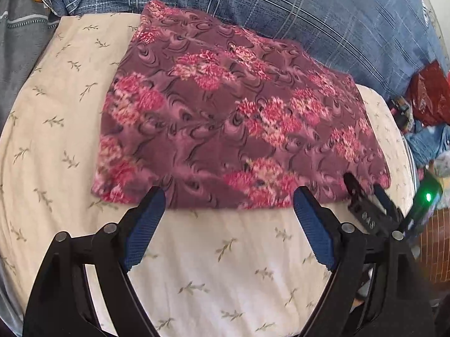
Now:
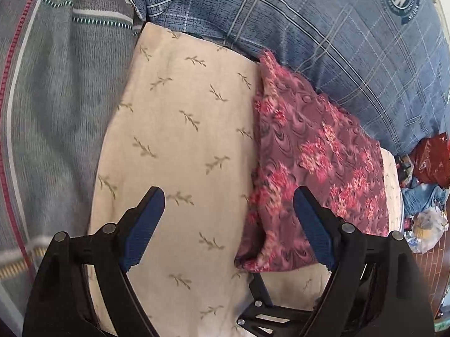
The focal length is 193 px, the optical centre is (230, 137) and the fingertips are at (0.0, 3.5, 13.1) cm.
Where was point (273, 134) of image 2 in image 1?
[136, 52]
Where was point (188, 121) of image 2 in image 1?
[74, 67]
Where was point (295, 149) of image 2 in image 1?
[165, 61]
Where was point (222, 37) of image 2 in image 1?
[129, 9]
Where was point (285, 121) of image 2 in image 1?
[152, 39]
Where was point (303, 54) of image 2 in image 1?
out of view
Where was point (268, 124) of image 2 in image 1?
[132, 46]
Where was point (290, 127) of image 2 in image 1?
[165, 46]
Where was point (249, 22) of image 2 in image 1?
out of view
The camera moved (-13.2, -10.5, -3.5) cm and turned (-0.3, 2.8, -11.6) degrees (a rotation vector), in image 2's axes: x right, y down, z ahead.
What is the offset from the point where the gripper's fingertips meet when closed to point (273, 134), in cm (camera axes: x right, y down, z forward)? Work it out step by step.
Same point in image 1: (136, 52)
Lens distortion: too large to triangulate
Estimated depth ≈ 19.7 cm
Right of the camera = (x − centre x) × depth ÷ focal length = (273 − 230) × 19.7 ÷ 193 = 4.4 cm
Down from the camera = (y − centre y) × depth ÷ focal length = (134 − 137) × 19.7 ÷ 193 = -0.3 cm
From the fingertips = (right, down, depth) − fingertips = (4.4, -0.3, 19.7) − (0.0, 3.5, 13.1) = (4.4, -3.8, 6.6) cm
Between the fingers? no
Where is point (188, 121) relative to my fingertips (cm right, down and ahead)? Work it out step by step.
Same point in image 1: (74, 67)
Lens distortion: too large to triangulate
Estimated depth ≈ 18.5 cm
Right of the camera = (x − centre x) × depth ÷ focal length = (188 − 230) × 18.5 ÷ 193 = -4.0 cm
Down from the camera = (y − centre y) × depth ÷ focal length = (121 − 137) × 18.5 ÷ 193 = -1.5 cm
From the fingertips = (right, down, depth) − fingertips = (-4.0, -1.5, 18.5) − (0.0, 3.5, 13.1) = (-4.0, -5.0, 5.4) cm
Between the fingers? no
